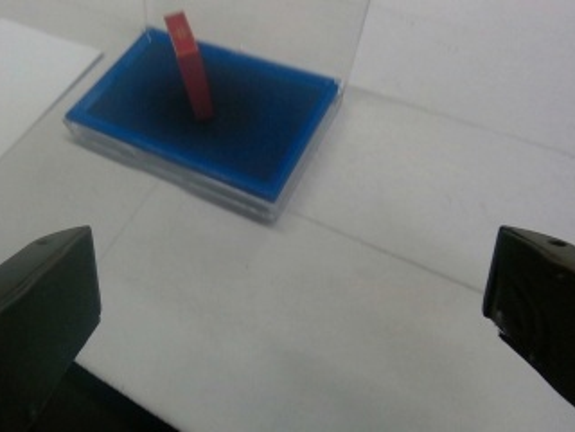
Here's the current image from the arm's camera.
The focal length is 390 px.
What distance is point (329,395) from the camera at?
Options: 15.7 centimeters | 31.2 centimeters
15.7 centimeters
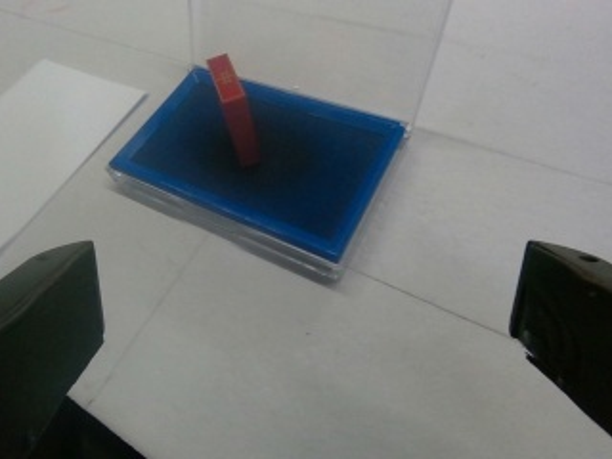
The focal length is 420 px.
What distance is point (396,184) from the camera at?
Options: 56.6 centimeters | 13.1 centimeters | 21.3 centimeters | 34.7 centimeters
21.3 centimeters
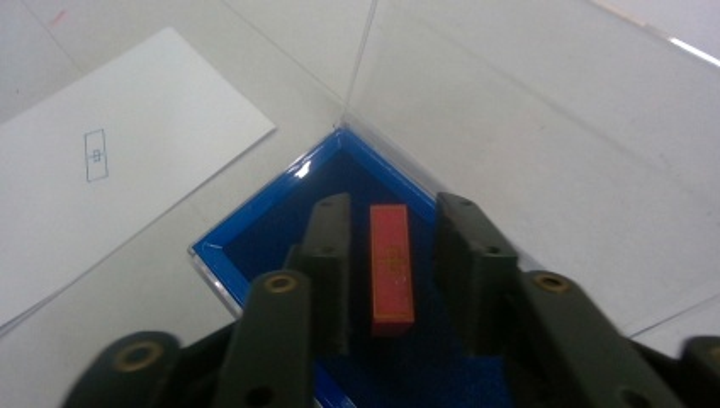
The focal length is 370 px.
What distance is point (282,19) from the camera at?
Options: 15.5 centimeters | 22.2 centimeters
22.2 centimeters
